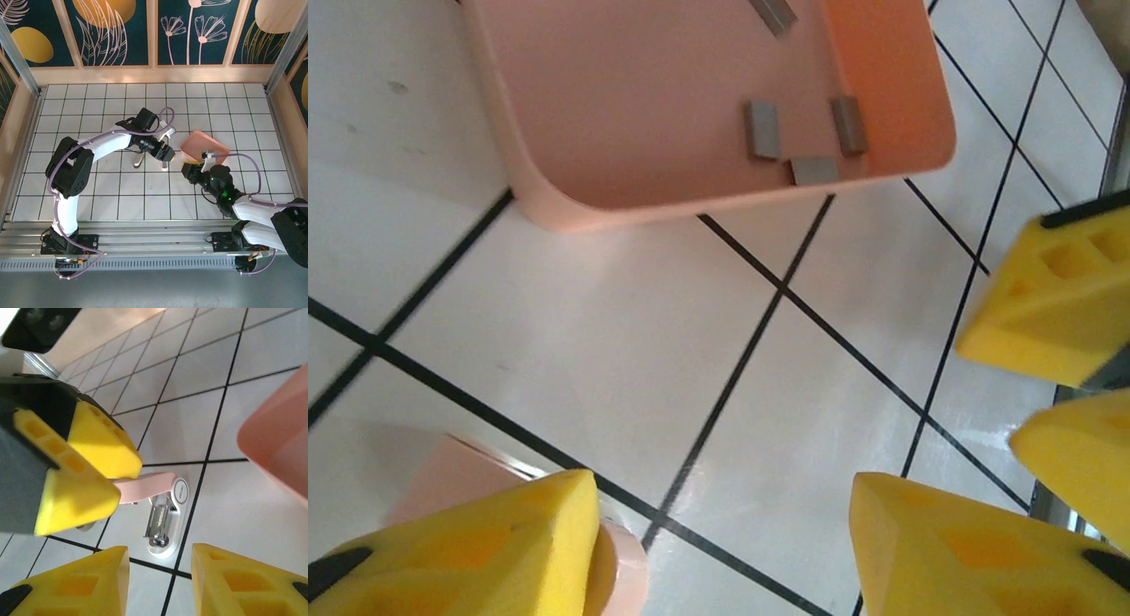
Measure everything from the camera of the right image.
> how much to nudge the hand left or right for the pink tray at pixel (629, 116)
Answer in centimetres.
3.3 centimeters left
> According to the camera on the gripper, do we move up or down to point at the pink tray at pixel (629, 116)?
up
> Distance from the end of the fingers to the staples at pixel (761, 129), please. Answer in centimetres.
approx. 15.8 centimeters
> How far away does the pink tray at pixel (629, 116) sit from the point where this was shot? Answer in centimetres.
approx. 18.2 centimeters
